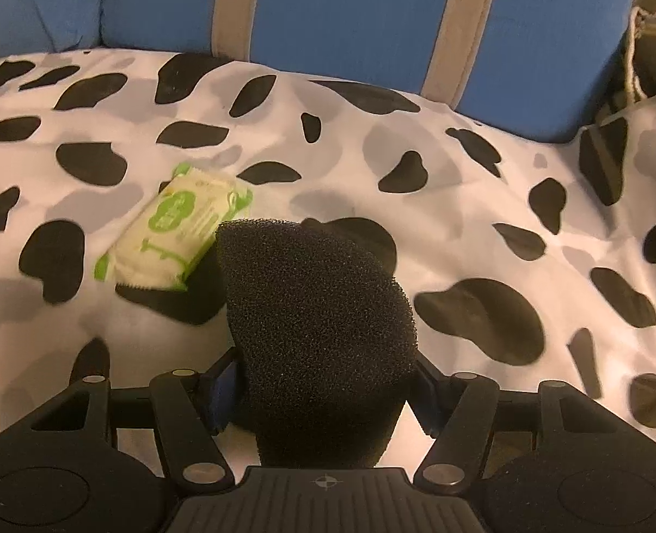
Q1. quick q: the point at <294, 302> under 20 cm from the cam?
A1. Yes.

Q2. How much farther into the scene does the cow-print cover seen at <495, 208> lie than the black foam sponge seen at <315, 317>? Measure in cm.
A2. 16 cm.

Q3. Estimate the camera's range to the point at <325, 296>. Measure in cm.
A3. 13 cm.

